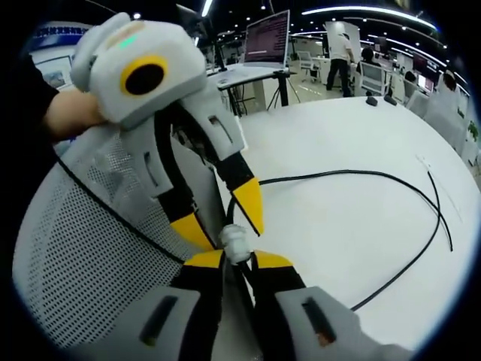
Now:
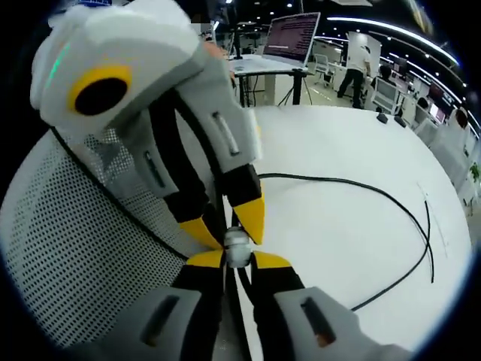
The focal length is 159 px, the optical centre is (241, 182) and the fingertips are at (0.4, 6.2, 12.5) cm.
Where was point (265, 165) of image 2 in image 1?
[262, 171]
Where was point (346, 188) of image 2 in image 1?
[346, 178]
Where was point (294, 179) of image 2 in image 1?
[291, 179]
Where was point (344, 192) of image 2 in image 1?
[345, 182]
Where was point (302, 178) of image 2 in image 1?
[299, 177]
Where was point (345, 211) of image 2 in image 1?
[347, 201]
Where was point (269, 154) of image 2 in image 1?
[264, 160]
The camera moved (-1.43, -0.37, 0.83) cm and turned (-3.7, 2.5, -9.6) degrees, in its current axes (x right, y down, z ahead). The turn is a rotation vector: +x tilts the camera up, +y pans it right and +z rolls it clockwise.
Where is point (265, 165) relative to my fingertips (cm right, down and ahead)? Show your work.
Match in image 1: (262, 171)
Lens distortion: small
With the camera's turn undone = (262, 171) rotated by (3.7, -2.5, 9.6) degrees = (258, 164)
Disparity in x = 258 − 265 = -7 px, too small to triangulate
Depth by eye ≈ 31.4 cm
Right of the camera ≈ 4.9 cm
Down from the camera ≈ -3.3 cm
Offset = (right, down, depth) − fingertips = (4.9, -3.3, 31.4) − (0.4, 6.2, 12.5) = (4.5, -9.5, 18.9) cm
Would closing now pinch that exact spot? no
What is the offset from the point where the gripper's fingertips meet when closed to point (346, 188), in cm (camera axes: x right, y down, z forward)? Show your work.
Match in image 1: (346, 178)
Lens distortion: too large to triangulate
Depth by eye ≈ 26.7 cm
Right of the camera ≈ 21.1 cm
Down from the camera ≈ 1.3 cm
Offset = (right, down, depth) − fingertips = (21.1, 1.3, 26.7) − (0.4, 6.2, 12.5) = (20.7, -4.9, 14.2) cm
Would closing now pinch that exact spot? no
